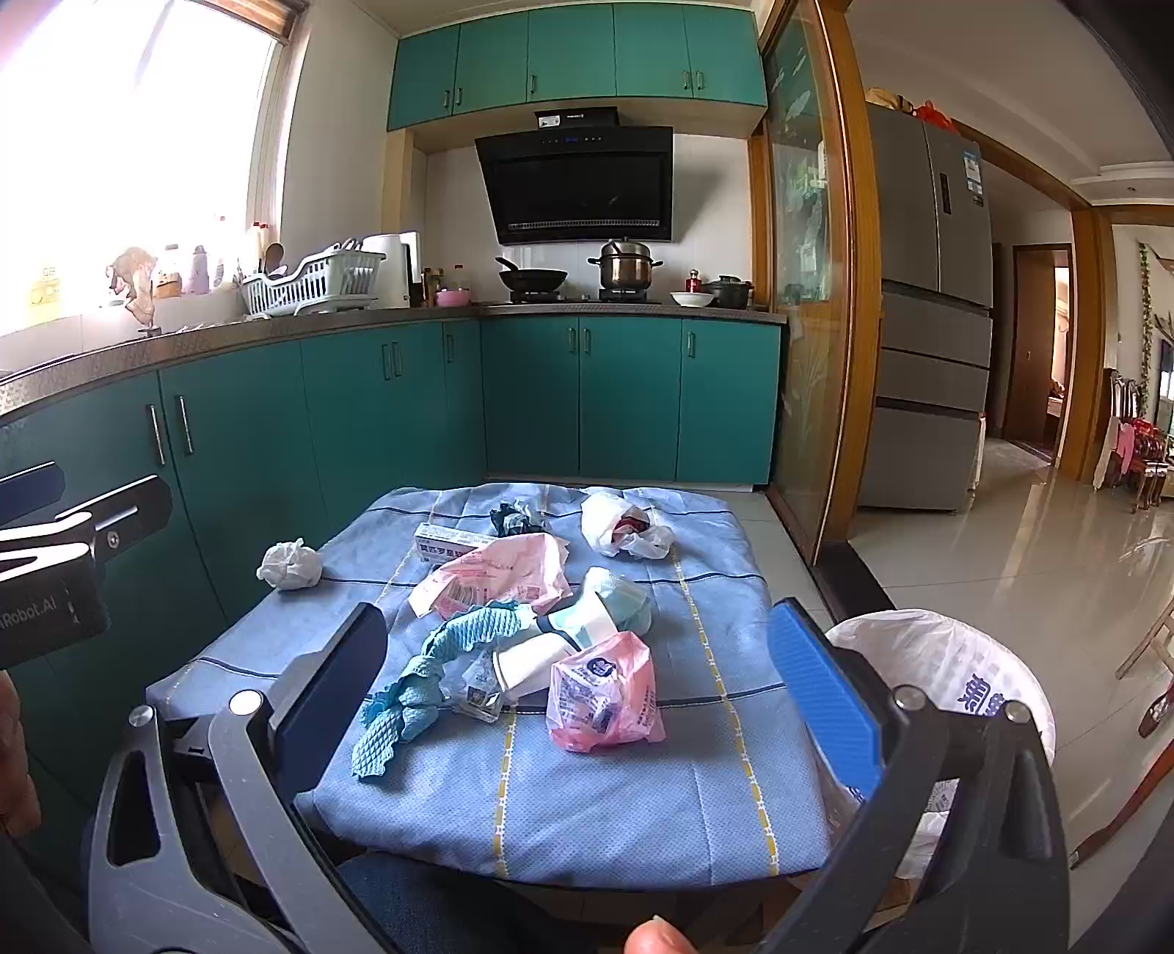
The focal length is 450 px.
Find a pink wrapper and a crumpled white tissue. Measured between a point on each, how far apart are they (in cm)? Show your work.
Pink wrapper: pixel (492, 577), depth ≈ 35.9 cm
Crumpled white tissue: pixel (290, 566), depth ≈ 40.0 cm
Gap in the image plane ≈ 23.5 cm
Depth gap = 40.0 - 35.9 = 4.1 cm
Distance = sqrt(gap in the image plane^2 + depth gap^2) = sqrt(23.5^2 + 4.1^2) = 23.9 cm
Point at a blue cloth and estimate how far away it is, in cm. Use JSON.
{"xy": [602, 800], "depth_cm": 21.9}
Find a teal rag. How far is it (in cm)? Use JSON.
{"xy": [434, 676], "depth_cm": 27.3}
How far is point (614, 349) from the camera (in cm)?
177.6
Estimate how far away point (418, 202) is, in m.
1.976
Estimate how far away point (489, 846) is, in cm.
18.6
